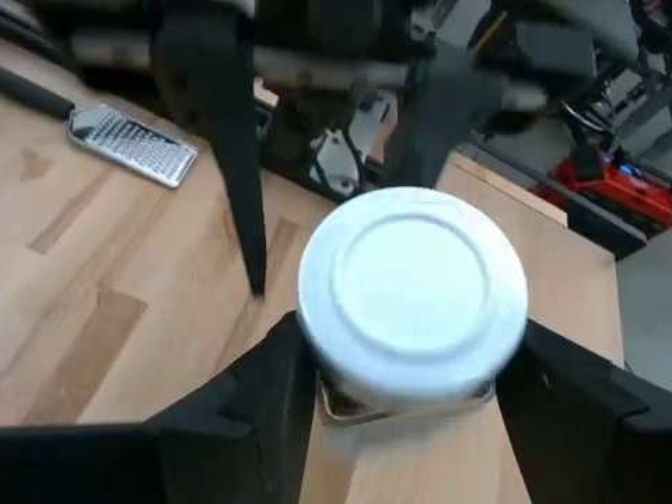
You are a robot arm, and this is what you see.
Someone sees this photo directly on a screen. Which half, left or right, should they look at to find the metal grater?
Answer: left
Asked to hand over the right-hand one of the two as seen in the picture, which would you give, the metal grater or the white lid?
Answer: the white lid
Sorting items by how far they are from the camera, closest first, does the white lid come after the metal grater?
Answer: no
